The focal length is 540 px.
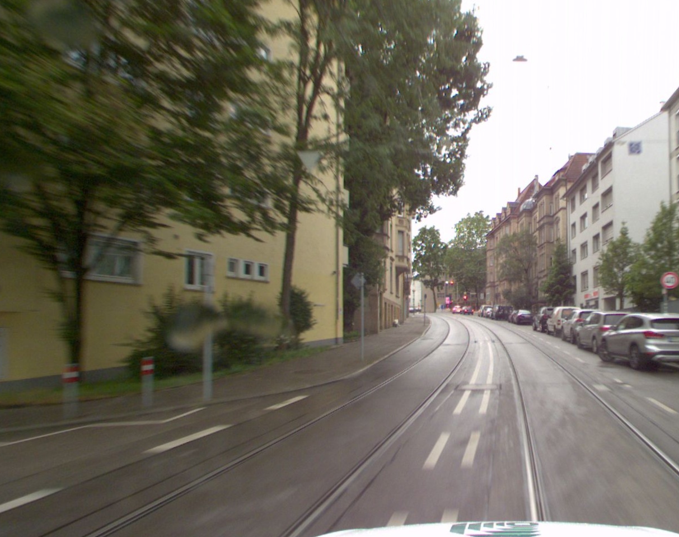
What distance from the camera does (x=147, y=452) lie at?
7.16 meters

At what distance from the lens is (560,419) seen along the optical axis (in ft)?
23.4

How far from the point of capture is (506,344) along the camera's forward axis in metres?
24.5

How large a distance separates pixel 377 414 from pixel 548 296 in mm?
51160

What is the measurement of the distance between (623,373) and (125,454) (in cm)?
1078

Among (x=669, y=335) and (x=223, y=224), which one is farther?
(x=223, y=224)

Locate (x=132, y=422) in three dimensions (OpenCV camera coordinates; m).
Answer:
(-3.19, 2.53, 9.95)

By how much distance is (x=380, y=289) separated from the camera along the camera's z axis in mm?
39849

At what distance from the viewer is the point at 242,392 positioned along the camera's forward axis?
12.6 metres

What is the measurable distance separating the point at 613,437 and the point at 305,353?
1566 centimetres

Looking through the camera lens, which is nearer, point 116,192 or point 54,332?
point 116,192

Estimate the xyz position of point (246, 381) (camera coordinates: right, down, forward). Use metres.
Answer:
(-2.09, 2.77, 14.29)

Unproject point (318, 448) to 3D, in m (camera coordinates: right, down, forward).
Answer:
(-0.20, 2.12, 6.63)

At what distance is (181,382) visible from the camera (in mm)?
14525

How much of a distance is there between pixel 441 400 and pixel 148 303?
12223 millimetres

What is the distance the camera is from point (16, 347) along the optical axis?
16162 mm

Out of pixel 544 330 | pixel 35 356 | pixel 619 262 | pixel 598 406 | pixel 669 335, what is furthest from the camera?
pixel 544 330

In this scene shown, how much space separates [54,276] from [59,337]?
1.60 metres

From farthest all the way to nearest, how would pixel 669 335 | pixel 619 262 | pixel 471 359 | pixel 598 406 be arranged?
1. pixel 619 262
2. pixel 471 359
3. pixel 669 335
4. pixel 598 406

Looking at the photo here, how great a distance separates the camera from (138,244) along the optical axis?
62.4 feet

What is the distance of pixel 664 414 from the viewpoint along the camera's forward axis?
7072 mm

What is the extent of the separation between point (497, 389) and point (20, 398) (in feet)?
34.9

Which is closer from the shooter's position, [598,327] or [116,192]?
[116,192]
